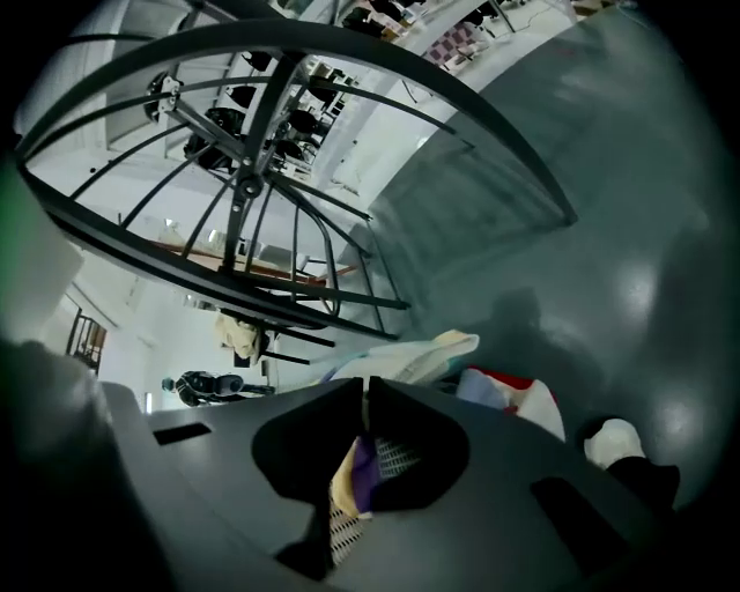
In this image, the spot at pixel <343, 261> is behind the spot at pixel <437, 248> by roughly 54cm.
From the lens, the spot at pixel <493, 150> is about 44cm away.
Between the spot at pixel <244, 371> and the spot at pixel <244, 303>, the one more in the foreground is the spot at pixel <244, 303>.
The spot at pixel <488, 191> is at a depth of 45cm.
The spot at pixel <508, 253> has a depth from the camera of 38cm.
